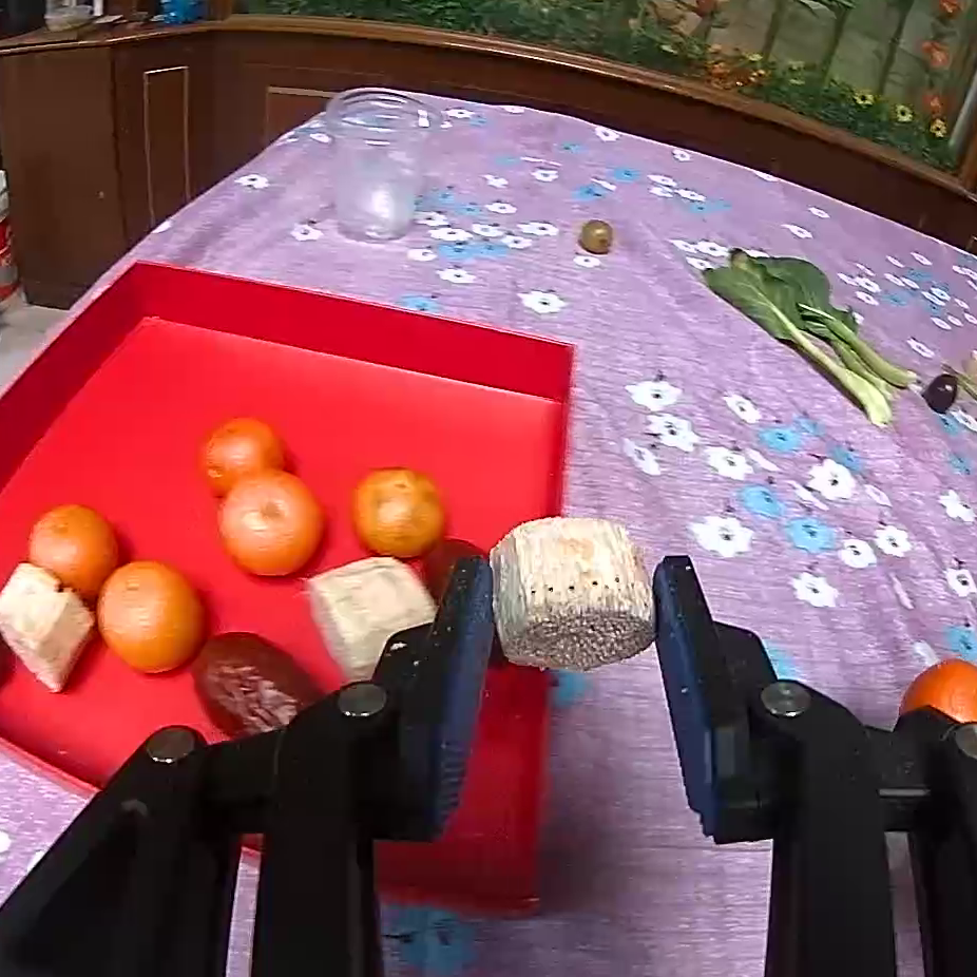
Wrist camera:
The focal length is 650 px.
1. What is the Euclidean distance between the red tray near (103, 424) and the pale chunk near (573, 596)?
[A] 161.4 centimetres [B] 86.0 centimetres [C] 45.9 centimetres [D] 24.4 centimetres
[D]
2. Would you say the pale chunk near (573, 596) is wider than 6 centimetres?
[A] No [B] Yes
[A]
